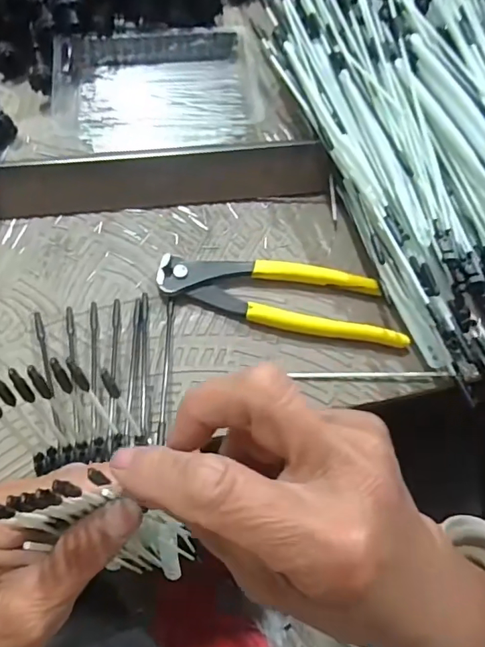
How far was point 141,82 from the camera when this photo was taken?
396mm

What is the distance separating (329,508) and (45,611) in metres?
0.129

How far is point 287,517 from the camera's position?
13.5 cm

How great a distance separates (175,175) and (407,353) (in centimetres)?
20.5

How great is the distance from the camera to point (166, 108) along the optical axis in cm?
39.1

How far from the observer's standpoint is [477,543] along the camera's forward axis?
0.245m

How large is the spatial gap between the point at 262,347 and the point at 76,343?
0.123 meters

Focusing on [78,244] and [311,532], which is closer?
[311,532]

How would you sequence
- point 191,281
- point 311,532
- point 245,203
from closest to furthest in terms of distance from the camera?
point 311,532 → point 191,281 → point 245,203

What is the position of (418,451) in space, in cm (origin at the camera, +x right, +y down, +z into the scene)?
(18.7, 13.5, 51.7)

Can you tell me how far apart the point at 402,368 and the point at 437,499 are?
248 mm

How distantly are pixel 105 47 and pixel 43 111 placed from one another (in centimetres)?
7.2

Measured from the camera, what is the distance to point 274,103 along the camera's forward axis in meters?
0.398

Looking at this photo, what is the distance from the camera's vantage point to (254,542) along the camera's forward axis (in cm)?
13.4

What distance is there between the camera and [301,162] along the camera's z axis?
1.152ft

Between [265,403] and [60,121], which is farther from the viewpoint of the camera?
[60,121]

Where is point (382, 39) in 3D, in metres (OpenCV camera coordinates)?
(0.103, -0.210, 0.360)

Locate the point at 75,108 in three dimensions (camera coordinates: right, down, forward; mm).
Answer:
(-132, -169, 383)

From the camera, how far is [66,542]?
0.639 feet

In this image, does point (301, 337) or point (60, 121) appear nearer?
point (301, 337)

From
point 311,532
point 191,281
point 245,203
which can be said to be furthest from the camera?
point 245,203

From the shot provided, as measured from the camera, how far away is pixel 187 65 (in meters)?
0.403

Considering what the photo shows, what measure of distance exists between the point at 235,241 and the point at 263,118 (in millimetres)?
115
